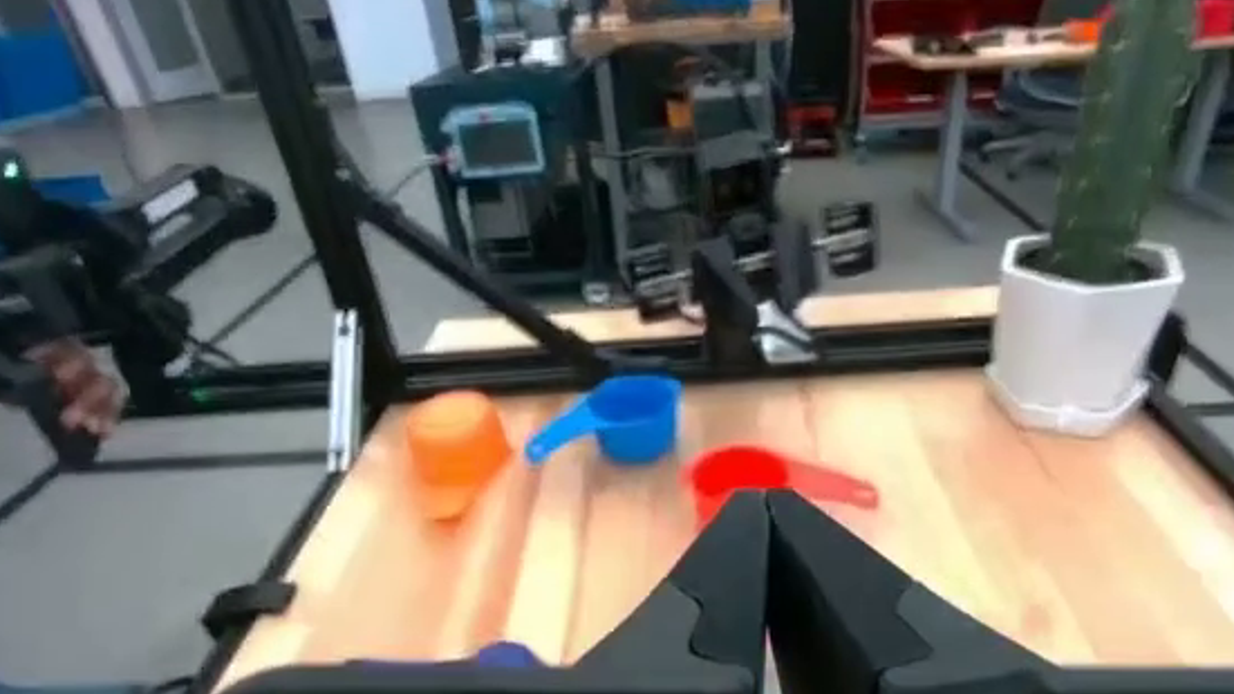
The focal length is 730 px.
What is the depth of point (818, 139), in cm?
408.8
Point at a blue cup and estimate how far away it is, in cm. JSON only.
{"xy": [623, 413], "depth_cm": 63.3}
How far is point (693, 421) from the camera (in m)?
0.673
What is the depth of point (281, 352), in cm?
268.9
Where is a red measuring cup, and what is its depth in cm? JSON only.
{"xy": [733, 469], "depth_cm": 54.3}
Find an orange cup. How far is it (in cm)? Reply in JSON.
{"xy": [457, 446], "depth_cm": 59.4}
